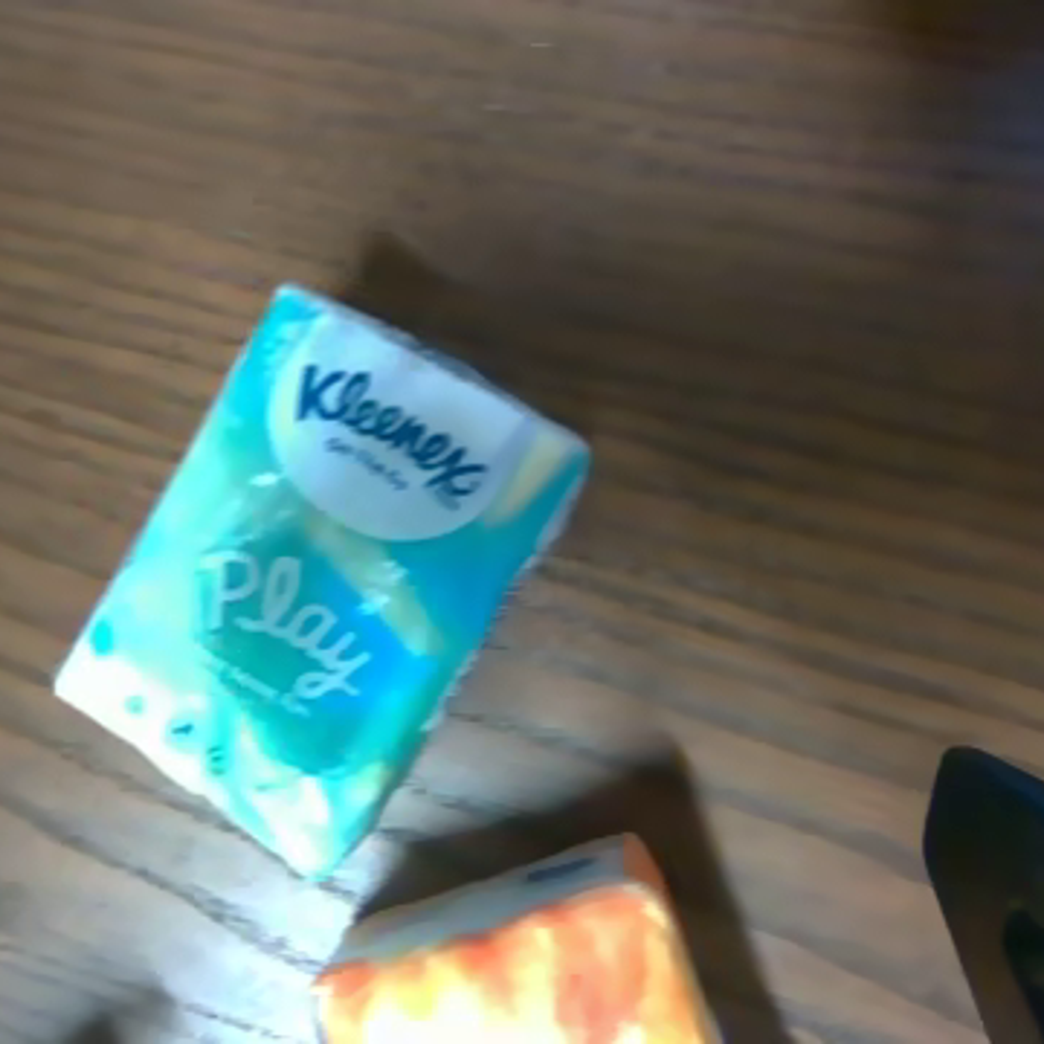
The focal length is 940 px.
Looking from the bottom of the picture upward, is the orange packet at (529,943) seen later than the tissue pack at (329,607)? no
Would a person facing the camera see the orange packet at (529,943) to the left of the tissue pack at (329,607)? yes
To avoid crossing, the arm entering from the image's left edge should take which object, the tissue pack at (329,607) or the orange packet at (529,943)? the tissue pack
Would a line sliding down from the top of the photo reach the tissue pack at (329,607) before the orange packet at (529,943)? yes
